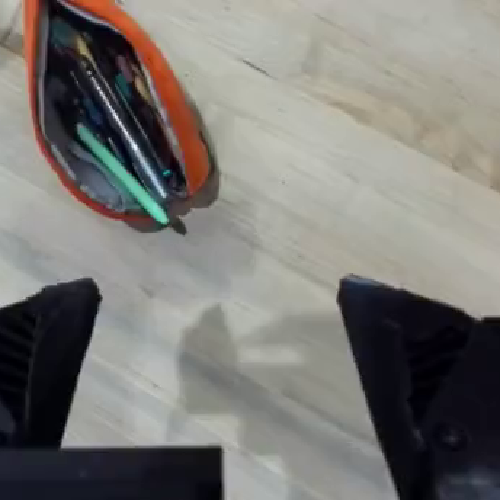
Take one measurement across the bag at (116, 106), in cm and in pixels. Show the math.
Physical span ≈ 10.6 cm
Opposite edges: (42, 154), (172, 71)
Apparent span = sqrt((172 - 42)^2 + (154 - 71)^2) = 154 px
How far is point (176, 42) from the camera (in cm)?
46.1
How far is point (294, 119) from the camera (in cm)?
44.5
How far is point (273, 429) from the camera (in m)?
0.424
